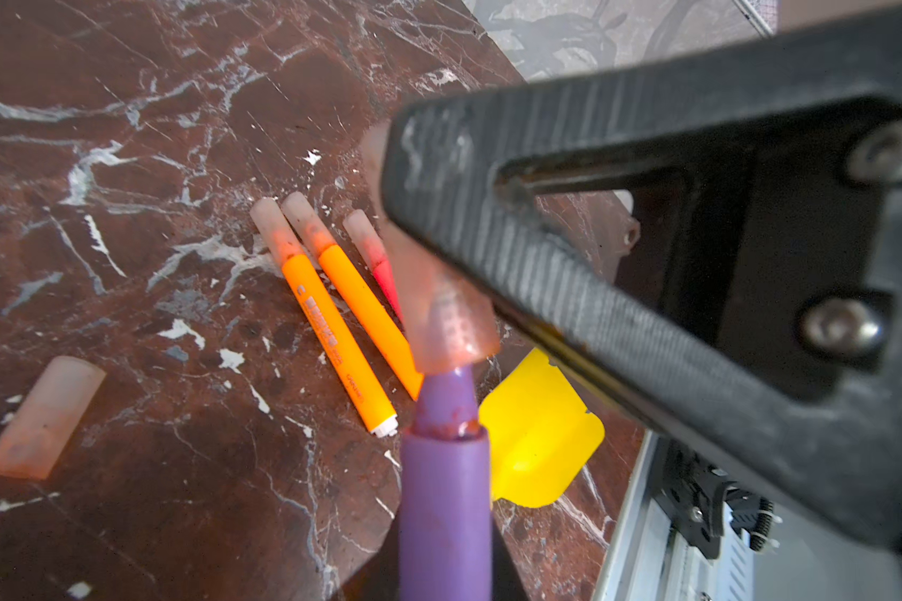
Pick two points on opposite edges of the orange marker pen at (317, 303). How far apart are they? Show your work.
Actual size ~ 13.5 cm
Endpoints: (260, 199), (389, 435)
Apparent size = sqrt((389 - 260)**2 + (435 - 199)**2) = 269 px
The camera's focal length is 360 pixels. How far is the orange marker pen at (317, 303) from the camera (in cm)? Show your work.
Depth = focal length * actual size / apparent size = 360 * 13.5 / 269 = 18.1 cm
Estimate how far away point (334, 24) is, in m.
0.327
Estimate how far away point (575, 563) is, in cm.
21.5
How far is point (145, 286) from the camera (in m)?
0.160
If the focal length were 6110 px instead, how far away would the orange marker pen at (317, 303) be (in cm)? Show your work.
Depth = focal length * actual size / apparent size = 6110 * 13.5 / 269 = 306.6 cm
